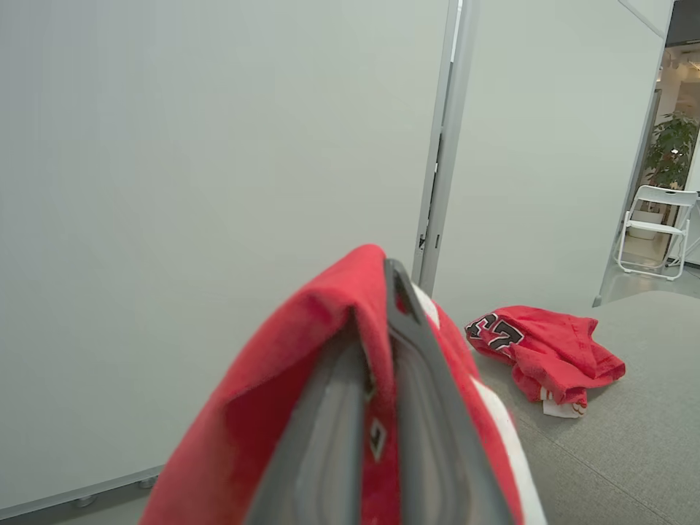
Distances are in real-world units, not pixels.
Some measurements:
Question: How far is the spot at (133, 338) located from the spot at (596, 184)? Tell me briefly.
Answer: It comes to 55.9 inches.

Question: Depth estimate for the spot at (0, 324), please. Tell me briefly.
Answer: About 19.3 inches.

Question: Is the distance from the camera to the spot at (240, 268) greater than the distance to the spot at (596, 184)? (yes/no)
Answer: No.

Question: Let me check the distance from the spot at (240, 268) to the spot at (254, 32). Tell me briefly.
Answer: Looks like 15.0 inches.

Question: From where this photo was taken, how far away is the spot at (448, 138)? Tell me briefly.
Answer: Its depth is about 31.9 inches.

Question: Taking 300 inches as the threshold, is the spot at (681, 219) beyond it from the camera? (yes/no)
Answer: No.

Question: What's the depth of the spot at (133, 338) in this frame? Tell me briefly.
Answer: Somewhere near 23.0 inches.

